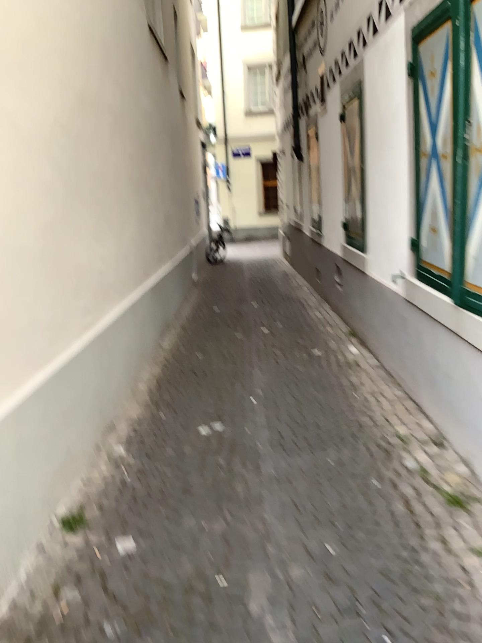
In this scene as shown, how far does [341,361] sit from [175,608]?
10.5 feet

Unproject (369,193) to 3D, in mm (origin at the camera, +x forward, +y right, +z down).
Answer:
(4555, 1070, -1062)

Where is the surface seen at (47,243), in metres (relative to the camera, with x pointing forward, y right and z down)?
(2.71, -0.97, -0.38)

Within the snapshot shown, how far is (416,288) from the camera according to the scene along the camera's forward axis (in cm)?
352

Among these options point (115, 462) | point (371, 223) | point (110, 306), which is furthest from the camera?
point (371, 223)

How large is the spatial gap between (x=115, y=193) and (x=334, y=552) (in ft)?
10.0

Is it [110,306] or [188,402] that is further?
[188,402]

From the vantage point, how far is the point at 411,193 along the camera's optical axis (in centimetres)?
347

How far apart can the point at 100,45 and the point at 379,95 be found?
6.90ft

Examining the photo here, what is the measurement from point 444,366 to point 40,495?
2221 millimetres

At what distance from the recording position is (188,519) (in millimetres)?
2602

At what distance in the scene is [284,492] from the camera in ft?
9.25

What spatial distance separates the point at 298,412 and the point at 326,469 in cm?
89

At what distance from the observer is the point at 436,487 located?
2.67 metres

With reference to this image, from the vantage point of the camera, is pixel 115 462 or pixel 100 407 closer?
pixel 115 462

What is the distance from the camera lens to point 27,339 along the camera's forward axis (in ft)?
7.98

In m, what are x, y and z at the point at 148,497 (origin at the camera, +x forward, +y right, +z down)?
(2.80, -0.49, 0.92)

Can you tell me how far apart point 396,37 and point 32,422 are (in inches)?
134

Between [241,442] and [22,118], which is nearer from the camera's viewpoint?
[22,118]

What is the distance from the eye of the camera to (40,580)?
7.11 feet

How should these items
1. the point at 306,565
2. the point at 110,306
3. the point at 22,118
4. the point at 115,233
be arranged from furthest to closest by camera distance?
the point at 115,233, the point at 110,306, the point at 22,118, the point at 306,565

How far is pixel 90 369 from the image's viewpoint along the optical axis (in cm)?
328

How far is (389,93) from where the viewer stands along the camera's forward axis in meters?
3.89
